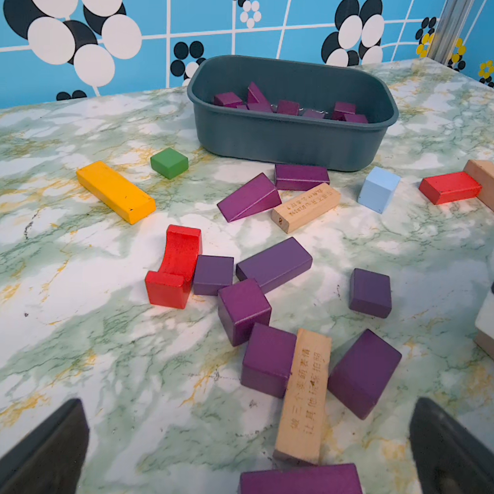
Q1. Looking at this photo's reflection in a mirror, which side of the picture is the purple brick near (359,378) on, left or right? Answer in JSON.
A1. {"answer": "left"}

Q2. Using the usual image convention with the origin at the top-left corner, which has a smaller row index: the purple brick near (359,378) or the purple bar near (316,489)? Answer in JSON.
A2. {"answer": "the purple brick"}

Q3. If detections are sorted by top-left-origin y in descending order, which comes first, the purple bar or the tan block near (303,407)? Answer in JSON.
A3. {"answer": "the purple bar"}

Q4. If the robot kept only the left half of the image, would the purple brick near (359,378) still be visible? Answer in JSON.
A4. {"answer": "no"}

